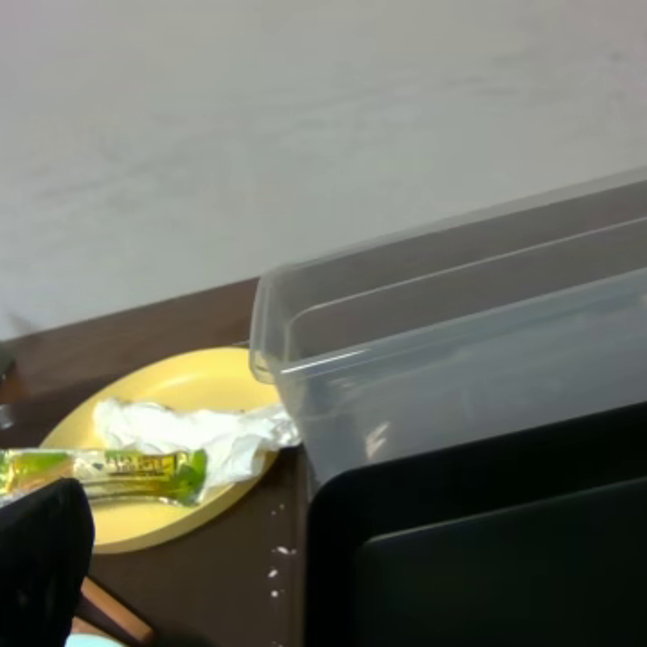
Question: Are my finger tips less than 20 centimeters off from the napkin located at x=187, y=428? Write 1 for yes and 0 for no.
Answer: 0

Question: Is the plate located at x=146, y=522 positioned to the left or right of the gripper in this frame?
Answer: left

Question: What left-right shift would put the TCP in line with the black tray located at x=592, y=541 in centimeters? Count right as positive.
Answer: 10.1

Question: the wrapper located at x=97, y=471 less than 50 centimeters from the end effector fingertips
Write 1 for yes and 0 for no.
Answer: 1

Question: How much distance separates the camera from the plate located at x=146, y=522 in centimeters?
Answer: 34.5

